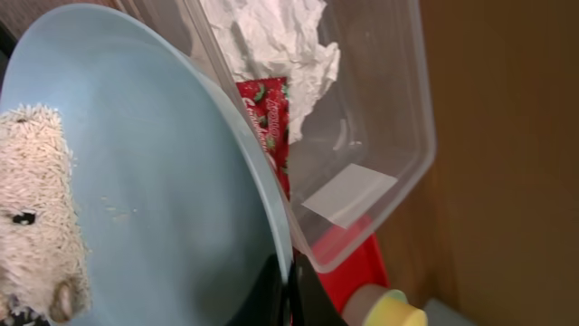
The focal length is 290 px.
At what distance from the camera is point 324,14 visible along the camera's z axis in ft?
1.006

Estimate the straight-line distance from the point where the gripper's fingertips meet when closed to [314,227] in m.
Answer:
0.185

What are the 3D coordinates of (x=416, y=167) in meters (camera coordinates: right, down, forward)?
(0.130, 0.004, 0.302)

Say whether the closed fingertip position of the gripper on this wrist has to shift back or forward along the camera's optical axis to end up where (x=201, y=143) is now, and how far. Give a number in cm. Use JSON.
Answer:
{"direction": "forward", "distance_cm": 2.5}

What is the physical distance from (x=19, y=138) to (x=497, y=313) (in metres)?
0.874

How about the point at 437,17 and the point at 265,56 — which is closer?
the point at 265,56

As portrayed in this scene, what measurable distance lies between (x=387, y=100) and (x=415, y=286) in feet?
1.390

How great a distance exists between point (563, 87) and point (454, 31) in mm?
141

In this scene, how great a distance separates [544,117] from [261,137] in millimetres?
368

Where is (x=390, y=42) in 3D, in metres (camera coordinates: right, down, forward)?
(0.096, -0.117, 0.281)

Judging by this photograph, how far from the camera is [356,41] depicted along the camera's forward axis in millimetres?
312

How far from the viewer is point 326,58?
0.287m

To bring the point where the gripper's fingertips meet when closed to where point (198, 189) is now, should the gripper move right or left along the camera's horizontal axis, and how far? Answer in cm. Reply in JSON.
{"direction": "left", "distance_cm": 3.9}

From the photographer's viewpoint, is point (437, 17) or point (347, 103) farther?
point (437, 17)

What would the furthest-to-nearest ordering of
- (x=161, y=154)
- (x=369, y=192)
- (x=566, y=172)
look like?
(x=566, y=172) → (x=369, y=192) → (x=161, y=154)

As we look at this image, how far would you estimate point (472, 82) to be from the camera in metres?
0.409

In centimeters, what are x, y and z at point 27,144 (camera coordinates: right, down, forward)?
(-13.3, -1.0, 14.7)

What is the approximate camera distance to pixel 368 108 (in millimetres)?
349

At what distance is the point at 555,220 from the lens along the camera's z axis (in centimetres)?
43.8

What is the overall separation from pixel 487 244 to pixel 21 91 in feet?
2.267

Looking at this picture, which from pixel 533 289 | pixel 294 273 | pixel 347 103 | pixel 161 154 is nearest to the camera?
pixel 294 273

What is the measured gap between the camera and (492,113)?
41.5 centimetres

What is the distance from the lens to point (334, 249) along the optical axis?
0.807 feet

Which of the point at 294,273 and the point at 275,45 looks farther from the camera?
the point at 275,45

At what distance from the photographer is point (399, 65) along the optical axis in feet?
0.940

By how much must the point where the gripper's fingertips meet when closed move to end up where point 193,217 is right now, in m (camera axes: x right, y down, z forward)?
(-0.043, -0.009, 0.037)

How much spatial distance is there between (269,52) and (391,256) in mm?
401
